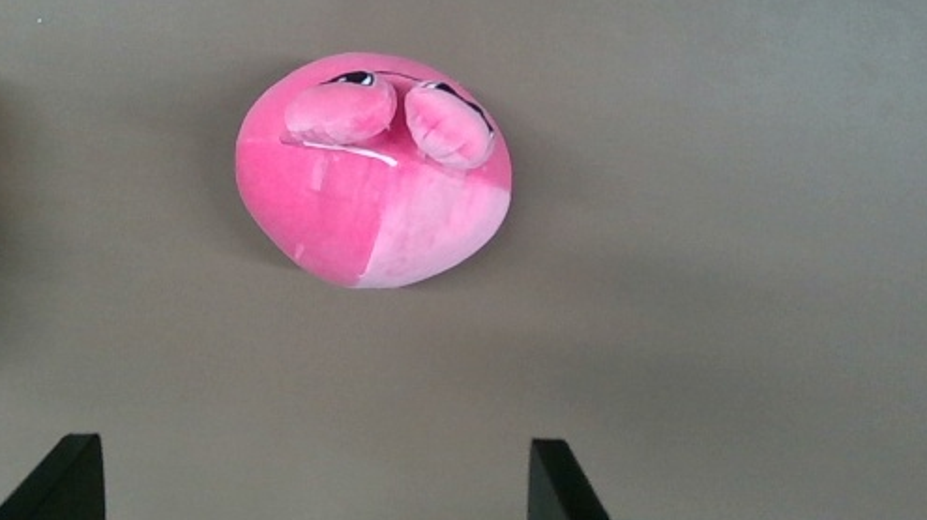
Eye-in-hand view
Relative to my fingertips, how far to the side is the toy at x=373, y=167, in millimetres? right by 14 mm
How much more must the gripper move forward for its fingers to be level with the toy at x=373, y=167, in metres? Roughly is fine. 0.27 m
